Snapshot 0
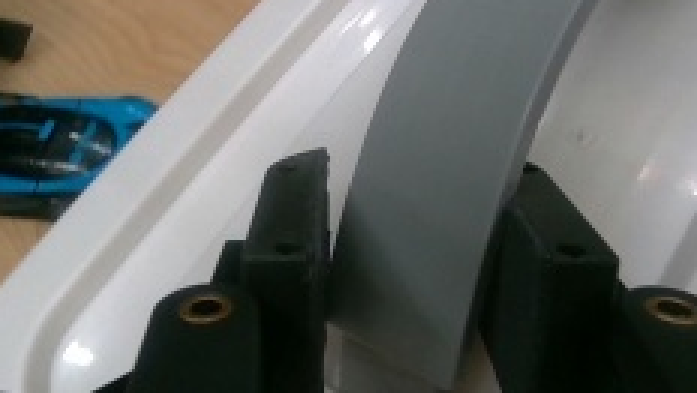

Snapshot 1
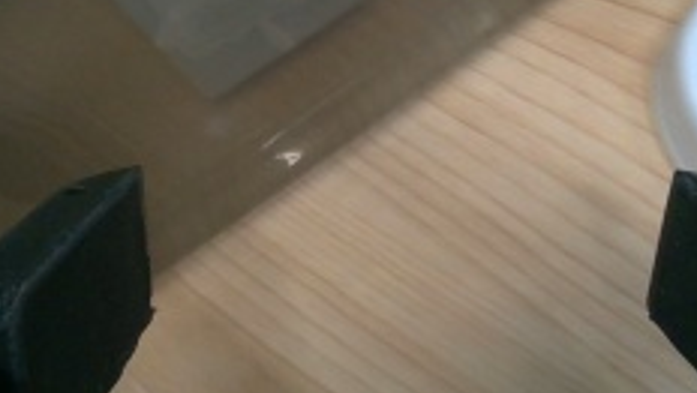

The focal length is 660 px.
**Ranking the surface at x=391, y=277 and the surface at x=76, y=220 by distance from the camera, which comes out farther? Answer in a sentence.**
Of the two, the surface at x=391, y=277 and the surface at x=76, y=220, the farther is the surface at x=391, y=277.

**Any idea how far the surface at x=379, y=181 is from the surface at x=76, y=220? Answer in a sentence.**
Taking depth into account, the surface at x=379, y=181 and the surface at x=76, y=220 are 7.4 cm apart.

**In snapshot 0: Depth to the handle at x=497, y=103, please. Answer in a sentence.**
The distance between the lens and the handle at x=497, y=103 is 8.6 cm.

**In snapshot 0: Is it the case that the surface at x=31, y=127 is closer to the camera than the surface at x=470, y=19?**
Nope

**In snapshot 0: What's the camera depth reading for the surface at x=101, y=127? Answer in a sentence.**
The camera's distance to the surface at x=101, y=127 comes out to 32.4 cm.

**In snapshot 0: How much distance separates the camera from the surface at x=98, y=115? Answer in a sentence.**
Relative to the camera, the surface at x=98, y=115 sits at a depth of 32.8 cm.

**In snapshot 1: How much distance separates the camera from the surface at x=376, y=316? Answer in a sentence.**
The camera's distance to the surface at x=376, y=316 comes out to 12.3 cm.

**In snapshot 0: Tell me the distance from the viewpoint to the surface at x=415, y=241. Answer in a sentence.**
The surface at x=415, y=241 has a depth from the camera of 9.0 cm.

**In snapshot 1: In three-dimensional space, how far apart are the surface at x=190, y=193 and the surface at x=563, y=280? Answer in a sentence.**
In the real scene, the surface at x=190, y=193 and the surface at x=563, y=280 are separated by 7.7 cm, point to point.

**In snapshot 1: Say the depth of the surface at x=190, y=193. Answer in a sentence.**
Looking through the camera, the surface at x=190, y=193 is about 13.8 cm away.

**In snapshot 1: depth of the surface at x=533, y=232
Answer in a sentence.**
From where the picture was taken, the surface at x=533, y=232 is about 12.9 cm away.

